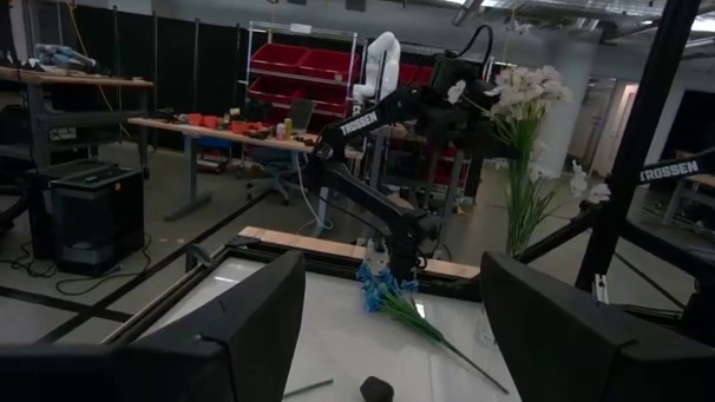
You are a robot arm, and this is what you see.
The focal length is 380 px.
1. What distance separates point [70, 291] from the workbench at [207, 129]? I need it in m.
1.44 m
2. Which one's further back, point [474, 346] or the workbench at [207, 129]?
the workbench at [207, 129]
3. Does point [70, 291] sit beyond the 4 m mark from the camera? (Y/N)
N
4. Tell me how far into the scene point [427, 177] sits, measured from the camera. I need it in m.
3.44 m
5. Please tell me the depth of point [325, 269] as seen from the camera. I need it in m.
0.80 m
